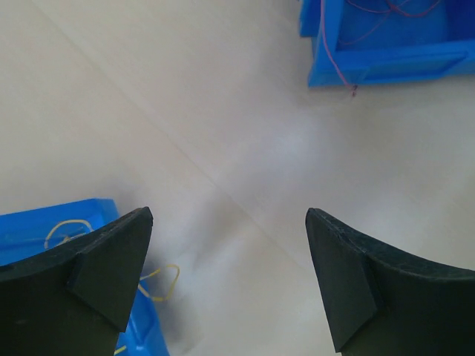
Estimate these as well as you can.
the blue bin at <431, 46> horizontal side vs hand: Right.
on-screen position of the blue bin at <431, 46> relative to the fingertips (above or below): Above.
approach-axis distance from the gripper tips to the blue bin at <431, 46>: 13.4 centimetres.
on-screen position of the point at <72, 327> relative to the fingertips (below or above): Below.
